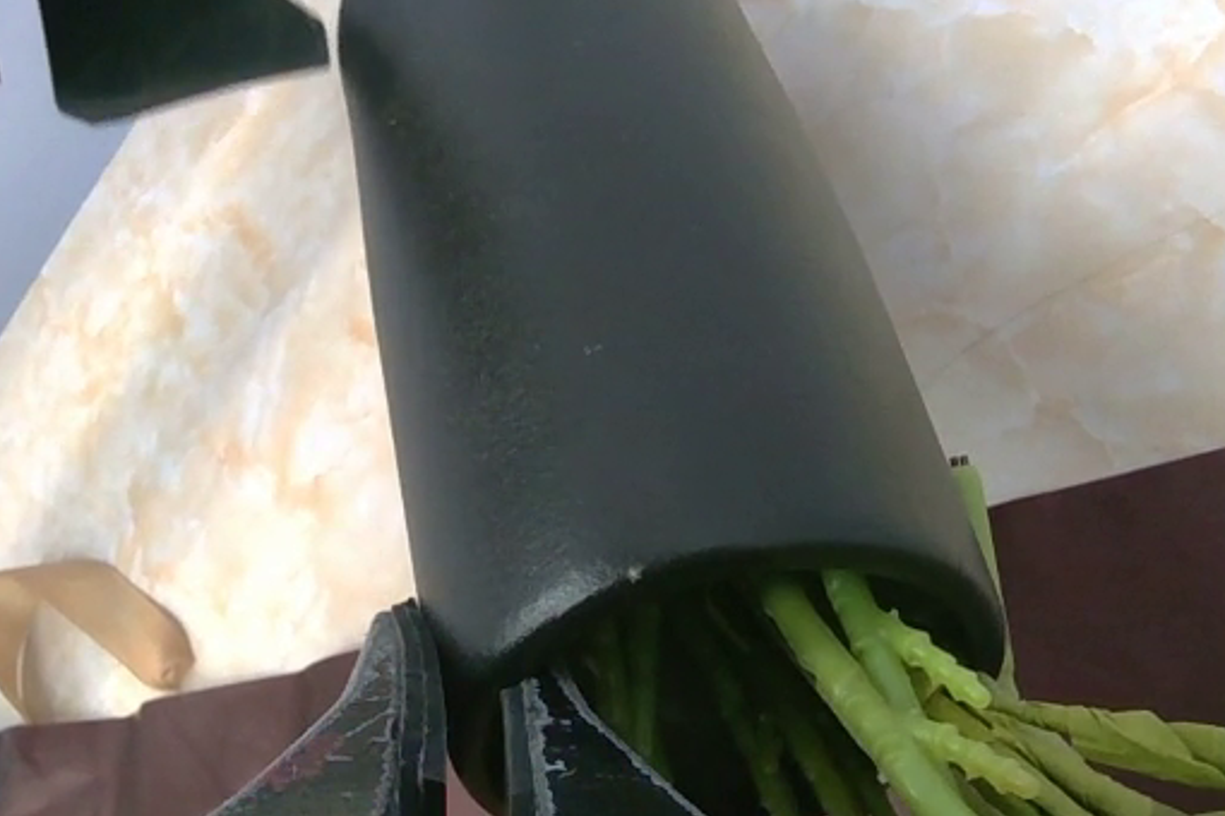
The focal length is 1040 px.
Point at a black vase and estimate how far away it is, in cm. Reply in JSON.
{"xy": [666, 435], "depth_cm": 12.2}
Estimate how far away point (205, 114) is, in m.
0.47
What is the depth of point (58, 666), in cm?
42.9
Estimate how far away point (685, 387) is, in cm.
12.6
